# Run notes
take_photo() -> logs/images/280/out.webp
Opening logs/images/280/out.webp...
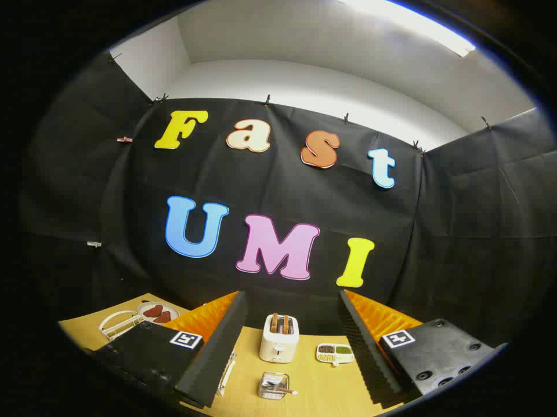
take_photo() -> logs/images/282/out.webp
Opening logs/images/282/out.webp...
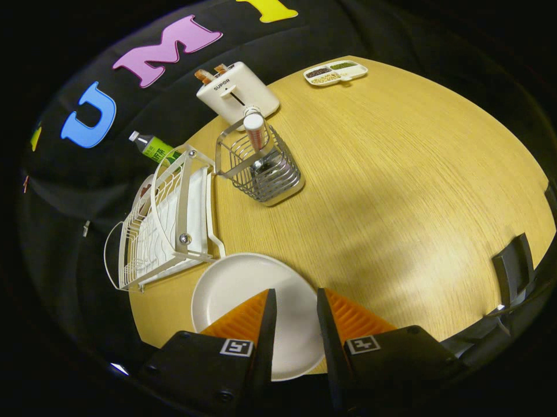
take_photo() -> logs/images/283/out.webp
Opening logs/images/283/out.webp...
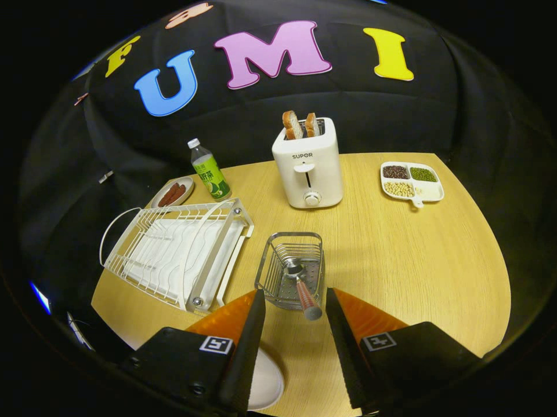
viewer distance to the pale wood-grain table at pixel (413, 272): 22.3 centimeters.
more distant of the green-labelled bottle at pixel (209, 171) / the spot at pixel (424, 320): The green-labelled bottle at pixel (209, 171).
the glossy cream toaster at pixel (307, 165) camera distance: 31.0 centimeters.
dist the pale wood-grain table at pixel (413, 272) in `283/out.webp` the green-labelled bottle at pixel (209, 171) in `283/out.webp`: 49.0 centimeters.
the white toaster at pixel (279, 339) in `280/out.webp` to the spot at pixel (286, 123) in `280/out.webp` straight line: 112.4 centimeters.
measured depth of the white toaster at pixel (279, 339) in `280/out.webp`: 45.1 centimeters.
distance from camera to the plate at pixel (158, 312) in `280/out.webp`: 57.0 centimeters.
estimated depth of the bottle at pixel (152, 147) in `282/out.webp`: 38.2 centimeters.
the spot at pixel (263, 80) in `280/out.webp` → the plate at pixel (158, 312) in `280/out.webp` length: 172.8 centimeters.
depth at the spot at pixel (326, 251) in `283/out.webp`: 30.9 centimeters.
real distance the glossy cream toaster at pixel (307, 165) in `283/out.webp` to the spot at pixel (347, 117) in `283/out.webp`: 38.5 centimeters.
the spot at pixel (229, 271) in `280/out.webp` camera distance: 79.5 centimeters.
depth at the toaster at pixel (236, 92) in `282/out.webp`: 28.6 centimeters.
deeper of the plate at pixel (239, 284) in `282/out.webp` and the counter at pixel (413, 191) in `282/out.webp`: The plate.
